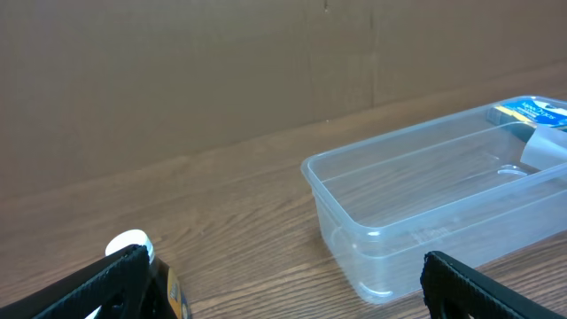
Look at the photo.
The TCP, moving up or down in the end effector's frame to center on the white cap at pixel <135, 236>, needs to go 8cm down.
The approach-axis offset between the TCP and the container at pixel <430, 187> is 25cm.
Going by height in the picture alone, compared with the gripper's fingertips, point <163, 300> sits lower.
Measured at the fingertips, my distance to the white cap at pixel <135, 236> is 17cm.
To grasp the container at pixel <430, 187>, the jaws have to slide right.
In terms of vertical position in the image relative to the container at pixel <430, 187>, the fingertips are further down.
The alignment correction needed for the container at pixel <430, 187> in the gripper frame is 19cm to the right and 12cm down.
